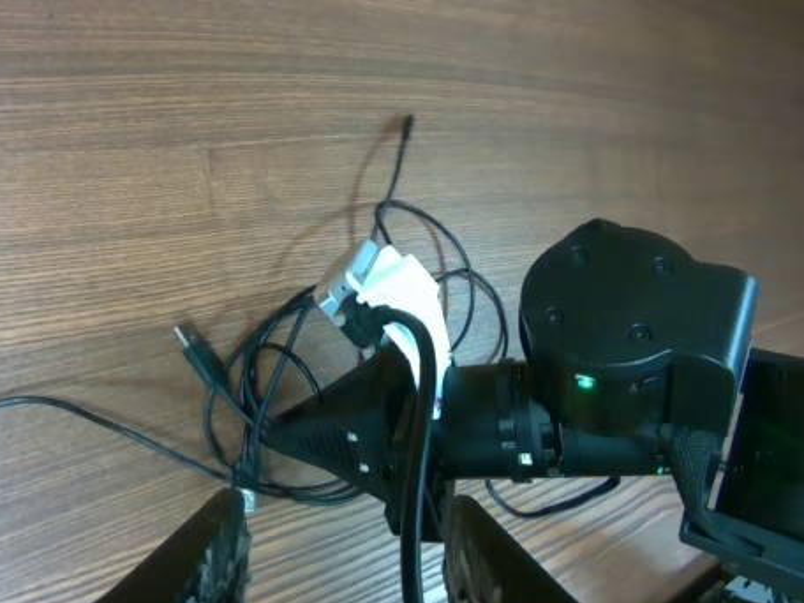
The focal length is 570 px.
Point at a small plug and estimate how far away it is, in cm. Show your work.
Position in the image: (205, 362)
Endpoints: (178, 324), (224, 389)
Size in pixels = sqrt((224 - 178)**2 + (389 - 324)**2) = 80 px
True size ~ 4.6 cm
Depth = focal length * true size / size in pixels = 570 * 4.6 / 80 = 32.8 cm
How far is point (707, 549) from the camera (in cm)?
21.3
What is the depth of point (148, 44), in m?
0.33
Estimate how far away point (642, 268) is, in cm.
19.1
